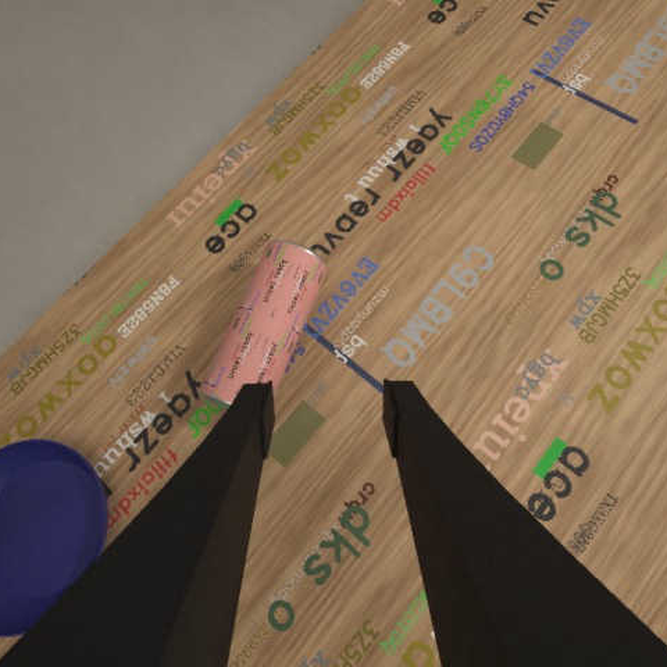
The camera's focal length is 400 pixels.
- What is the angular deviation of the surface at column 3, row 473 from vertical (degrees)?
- 39°
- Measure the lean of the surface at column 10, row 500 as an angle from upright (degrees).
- 90°
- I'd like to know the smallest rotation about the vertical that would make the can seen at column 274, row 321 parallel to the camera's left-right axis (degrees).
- 69°
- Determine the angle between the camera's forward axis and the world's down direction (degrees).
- 16°
